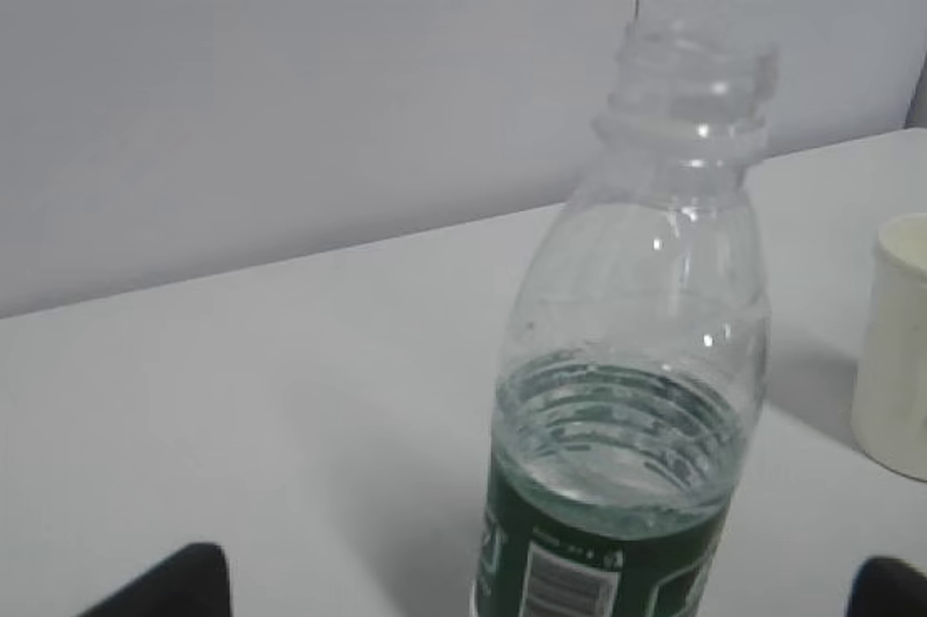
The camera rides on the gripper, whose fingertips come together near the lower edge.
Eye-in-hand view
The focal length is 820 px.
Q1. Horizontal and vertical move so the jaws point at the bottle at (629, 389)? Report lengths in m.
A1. 0.017 meters to the right / 0.013 meters up

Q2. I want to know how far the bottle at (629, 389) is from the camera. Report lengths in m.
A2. 0.166 meters

